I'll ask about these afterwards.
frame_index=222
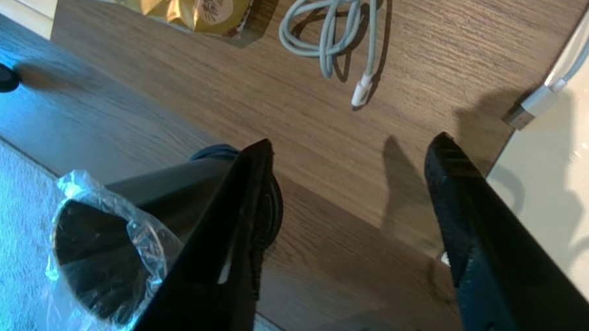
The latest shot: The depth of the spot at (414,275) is 71.2 cm.
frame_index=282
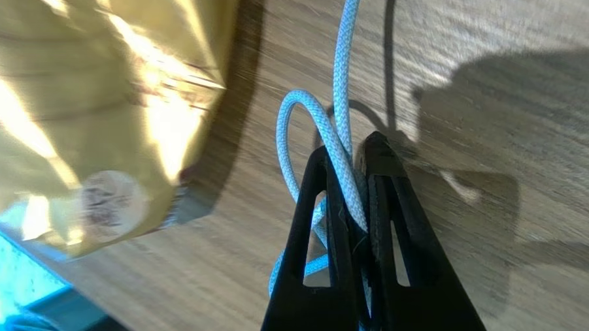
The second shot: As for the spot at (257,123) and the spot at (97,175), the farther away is the spot at (257,123).
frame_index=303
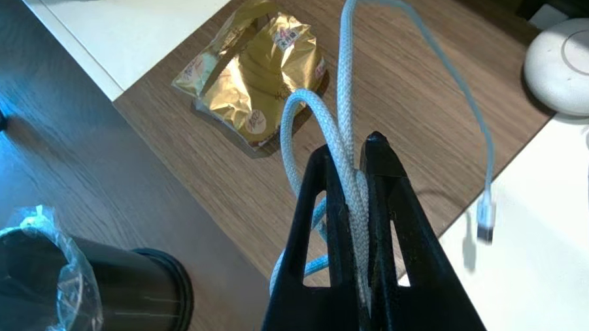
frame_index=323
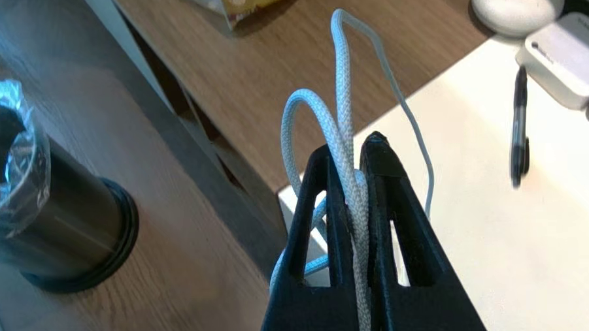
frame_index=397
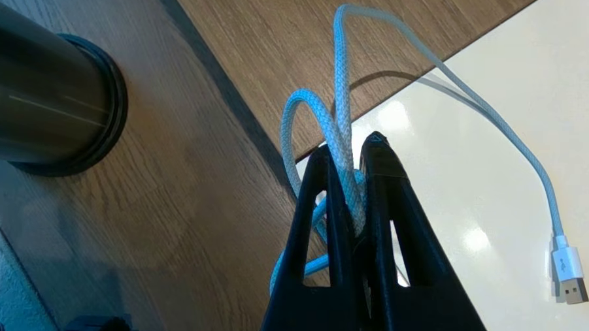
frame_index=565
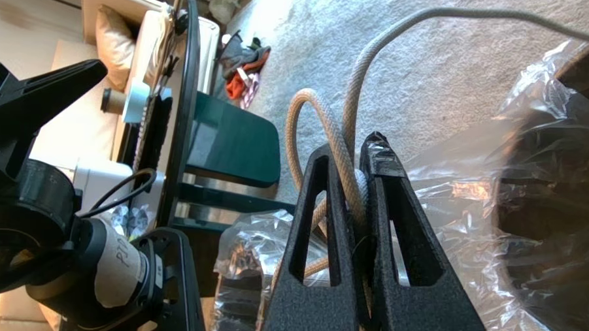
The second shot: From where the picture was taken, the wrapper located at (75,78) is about 14.5 cm away.
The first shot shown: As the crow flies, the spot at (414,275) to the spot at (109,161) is 68.6 cm.
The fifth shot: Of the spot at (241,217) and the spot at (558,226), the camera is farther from the spot at (241,217).
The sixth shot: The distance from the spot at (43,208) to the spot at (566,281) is 38.3 cm.
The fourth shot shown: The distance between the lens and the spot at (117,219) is 79.9 cm.
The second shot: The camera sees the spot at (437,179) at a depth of 15.4 cm.
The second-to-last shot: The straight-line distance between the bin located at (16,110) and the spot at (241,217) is 32.0 cm.
